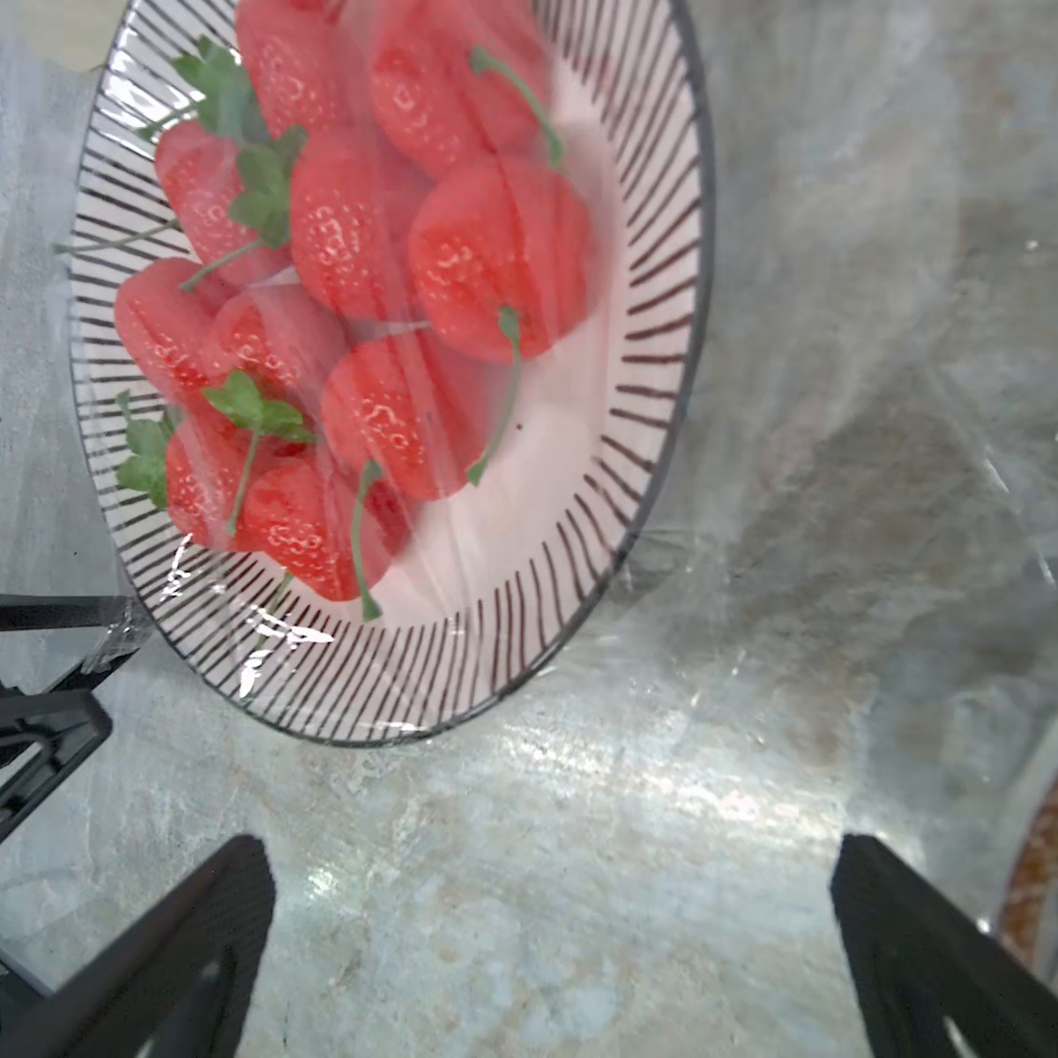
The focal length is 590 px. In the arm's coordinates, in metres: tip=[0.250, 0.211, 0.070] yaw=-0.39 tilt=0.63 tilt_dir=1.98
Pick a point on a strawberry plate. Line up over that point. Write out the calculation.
Strawberry plate: pixel (486, 563)
Where the gripper would land: (681, 735)
Gap right in the picture ~ -0.047 m
Gap up in the picture ~ 0.040 m
Picture right, in the arm's axes = (cos(yaw), sin(yaw)) = (cos(-0.39), sin(-0.39)) = (0.925, -0.380)
Picture up, in the arm's axes = (-sin(yaw), cos(yaw)) = (0.380, 0.925)
Move = gap right * picture right + gap up * picture up = -0.047 * (0.925, -0.380) + 0.040 * (0.380, 0.925) = (-0.028, 0.055) m
Goal = tip + move = (0.250, 0.211) + (-0.028, 0.055) = (0.222, 0.266) m
Length of the move = sqrt((-0.028)**2 + 0.055**2) = 0.062 m
Lined up before moving (within 0.02 m)? 0.062 >= 0.02, so no
